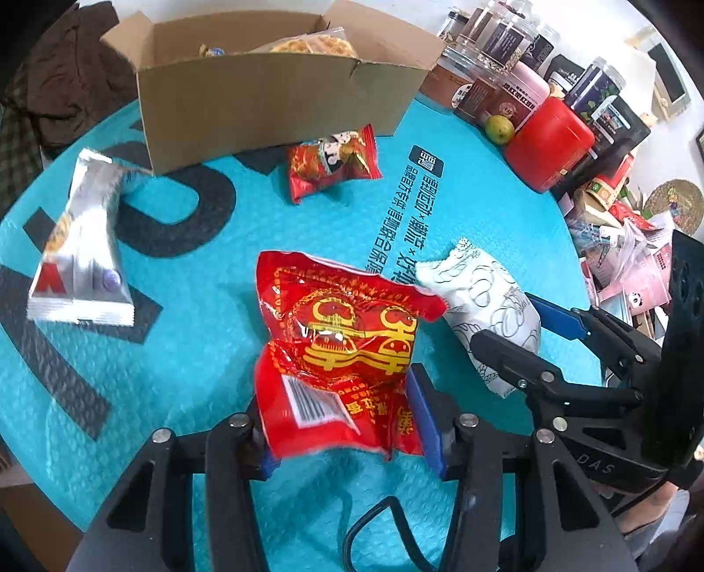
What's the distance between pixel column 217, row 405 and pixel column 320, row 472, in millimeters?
60 mm.

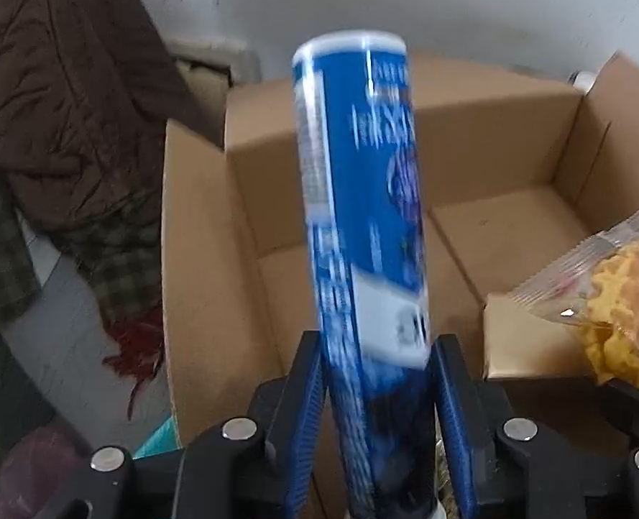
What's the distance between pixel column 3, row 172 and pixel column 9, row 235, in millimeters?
84 mm.

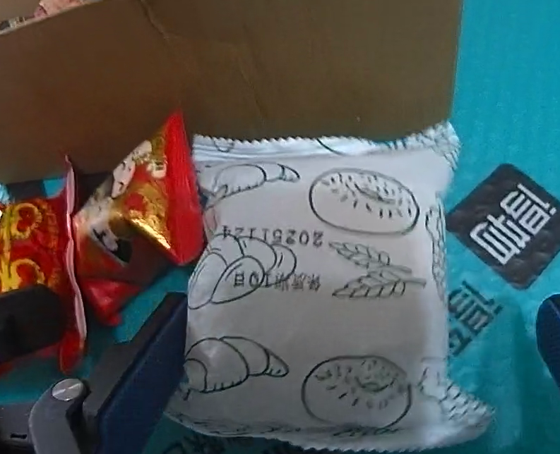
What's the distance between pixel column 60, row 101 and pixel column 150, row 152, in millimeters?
47 mm.

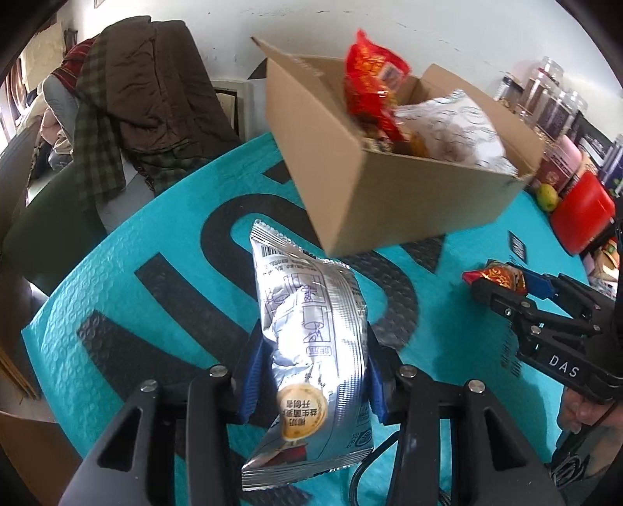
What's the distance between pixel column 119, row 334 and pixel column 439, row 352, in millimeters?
210 mm.

